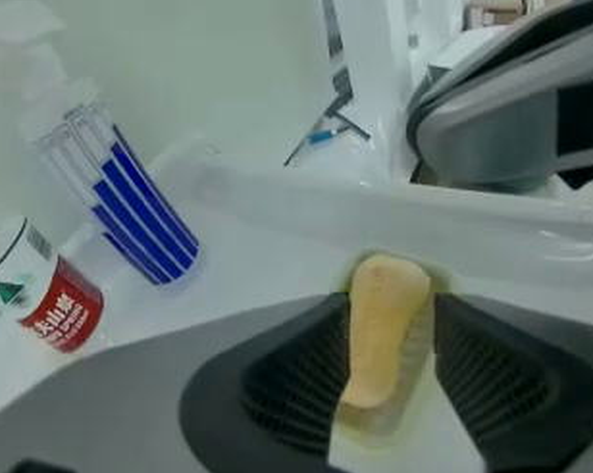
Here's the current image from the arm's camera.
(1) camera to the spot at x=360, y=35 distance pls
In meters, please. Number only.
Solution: 0.857
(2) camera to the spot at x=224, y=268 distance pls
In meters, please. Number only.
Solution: 0.276
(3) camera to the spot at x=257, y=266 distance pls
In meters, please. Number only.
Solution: 0.263
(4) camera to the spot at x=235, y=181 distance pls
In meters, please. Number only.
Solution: 0.333
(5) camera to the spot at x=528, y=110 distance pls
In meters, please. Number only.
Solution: 0.048
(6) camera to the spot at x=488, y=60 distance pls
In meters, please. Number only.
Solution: 0.066
